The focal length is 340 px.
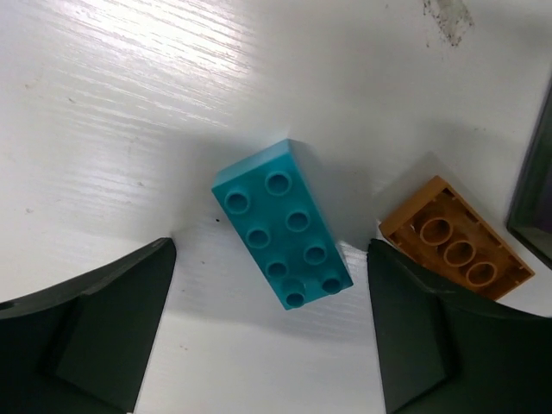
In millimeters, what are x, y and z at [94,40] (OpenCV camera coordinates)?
(-65, -60, 119)

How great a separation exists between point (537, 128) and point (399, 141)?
2.10 inches

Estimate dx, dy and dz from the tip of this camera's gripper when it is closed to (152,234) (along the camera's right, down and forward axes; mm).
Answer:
(-50, -6, 2)

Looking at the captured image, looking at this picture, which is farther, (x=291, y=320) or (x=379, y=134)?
(x=291, y=320)

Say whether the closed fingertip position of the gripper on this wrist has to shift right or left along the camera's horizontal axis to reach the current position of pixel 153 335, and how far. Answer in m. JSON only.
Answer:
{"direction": "left", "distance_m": 0.041}

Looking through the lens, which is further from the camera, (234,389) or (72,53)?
(234,389)

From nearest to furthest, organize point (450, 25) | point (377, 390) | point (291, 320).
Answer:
point (450, 25)
point (291, 320)
point (377, 390)

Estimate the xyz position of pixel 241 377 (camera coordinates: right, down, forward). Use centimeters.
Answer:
(-2.0, 9.4, 19.0)

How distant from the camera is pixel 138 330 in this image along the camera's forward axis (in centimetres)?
11.6

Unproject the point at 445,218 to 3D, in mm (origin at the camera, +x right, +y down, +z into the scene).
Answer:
(67, 3, 134)

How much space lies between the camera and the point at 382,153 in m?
0.14

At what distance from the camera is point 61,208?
0.15m

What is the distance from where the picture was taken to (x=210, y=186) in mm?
142

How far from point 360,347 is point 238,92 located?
14.1cm

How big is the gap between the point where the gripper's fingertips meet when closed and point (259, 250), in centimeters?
1.6

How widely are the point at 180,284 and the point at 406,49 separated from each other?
138 mm

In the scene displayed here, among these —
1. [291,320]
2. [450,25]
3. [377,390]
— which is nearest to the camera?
[450,25]

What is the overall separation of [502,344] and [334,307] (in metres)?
0.12

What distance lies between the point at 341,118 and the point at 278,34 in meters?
0.04

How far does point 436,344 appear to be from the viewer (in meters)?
0.07

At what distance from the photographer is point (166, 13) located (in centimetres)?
11.5

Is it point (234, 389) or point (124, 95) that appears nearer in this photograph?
point (124, 95)

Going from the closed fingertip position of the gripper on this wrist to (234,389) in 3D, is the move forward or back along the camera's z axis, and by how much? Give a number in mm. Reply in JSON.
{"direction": "forward", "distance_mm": 46}

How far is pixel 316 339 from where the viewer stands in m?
0.18

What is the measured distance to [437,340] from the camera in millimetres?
73

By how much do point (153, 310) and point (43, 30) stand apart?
108 millimetres

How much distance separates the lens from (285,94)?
0.414 ft
